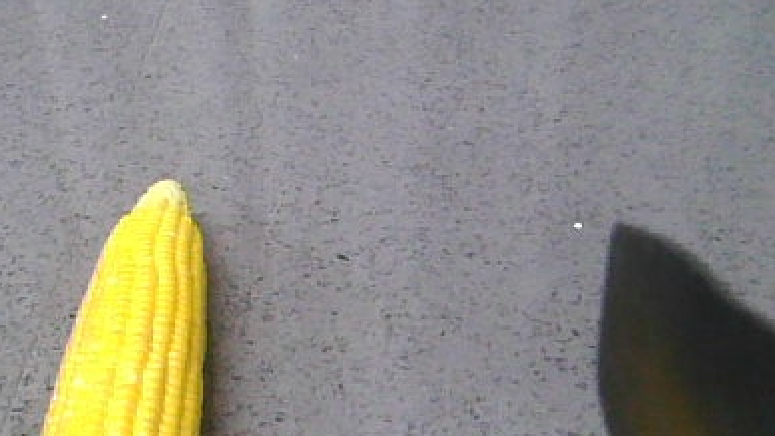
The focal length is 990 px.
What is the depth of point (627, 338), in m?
0.111
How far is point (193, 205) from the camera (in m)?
0.472
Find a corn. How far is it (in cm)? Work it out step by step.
Location: (127, 406)
Edges: (58, 374), (203, 385)
Apparent size = sqrt((203 - 58)^2 + (385 - 374)^2) = 145 px
Actual size ≈ 4.9 cm
Distance = focal length * actual size / apparent size = 990 * 4.9 / 145 = 33.5 cm
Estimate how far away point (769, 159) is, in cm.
48.2
